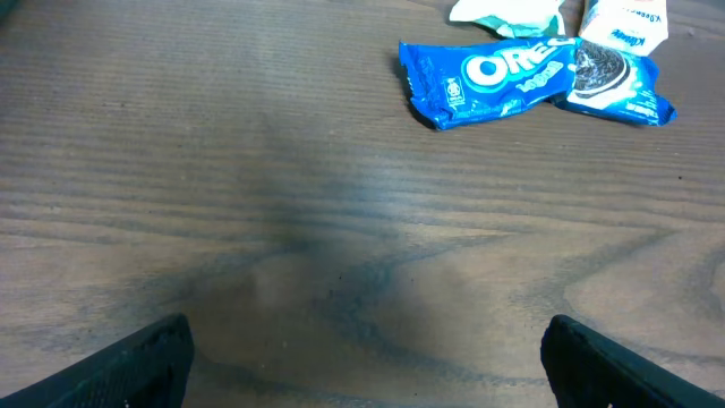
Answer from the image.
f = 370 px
Does a band rising from the image's bottom edge touch the packet at (519, 18) before it touches the blue pack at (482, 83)? Return JSON.
Answer:
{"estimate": "no"}
If the photo is revealed on screen with an upward wipe, which of the packet at (519, 18) or the blue pack shows up first? Return JSON.
Answer:
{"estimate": "the blue pack"}
Moving sideways, through which edge could the blue pack leave the frame only after the longer trip: right or left? Return JSON.
Answer:
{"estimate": "left"}
